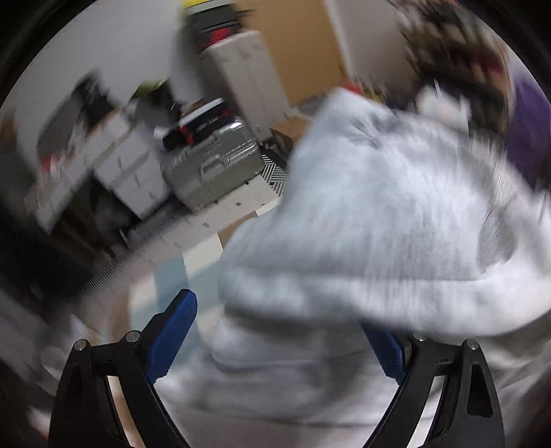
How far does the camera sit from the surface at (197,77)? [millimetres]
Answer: 1074 millimetres
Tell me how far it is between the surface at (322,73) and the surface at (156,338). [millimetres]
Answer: 1971 millimetres
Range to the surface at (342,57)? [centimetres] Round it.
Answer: 133 centimetres
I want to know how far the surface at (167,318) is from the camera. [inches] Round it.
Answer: 3 inches
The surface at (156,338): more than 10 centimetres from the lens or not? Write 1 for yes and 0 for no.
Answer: 0
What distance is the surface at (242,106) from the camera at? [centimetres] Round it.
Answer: 93 centimetres
